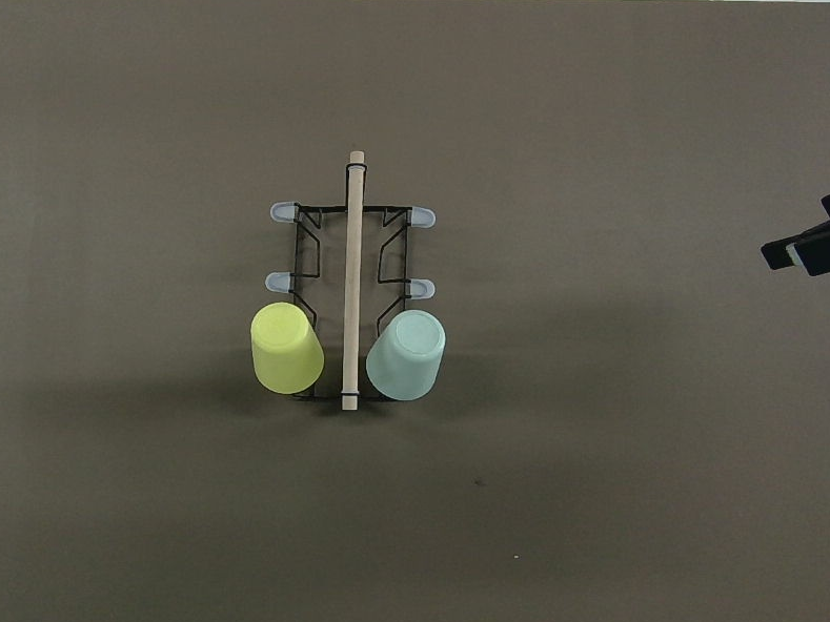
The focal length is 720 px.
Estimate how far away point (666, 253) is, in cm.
86.5
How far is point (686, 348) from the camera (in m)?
0.848
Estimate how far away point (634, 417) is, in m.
0.842
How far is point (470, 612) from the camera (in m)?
0.816
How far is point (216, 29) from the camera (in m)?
0.894
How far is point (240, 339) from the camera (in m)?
0.853
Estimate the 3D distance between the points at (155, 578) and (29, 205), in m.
0.464
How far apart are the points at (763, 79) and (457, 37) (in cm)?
37.9
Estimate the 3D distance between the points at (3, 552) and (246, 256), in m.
0.434
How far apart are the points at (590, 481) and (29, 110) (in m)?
0.805
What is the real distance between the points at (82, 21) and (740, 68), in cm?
81.3
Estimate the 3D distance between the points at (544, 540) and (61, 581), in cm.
55.1
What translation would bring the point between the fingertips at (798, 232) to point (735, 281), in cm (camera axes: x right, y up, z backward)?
8.7, -3.3, -25.8
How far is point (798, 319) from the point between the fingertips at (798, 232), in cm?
30.8
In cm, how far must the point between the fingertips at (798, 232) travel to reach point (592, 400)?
31.3
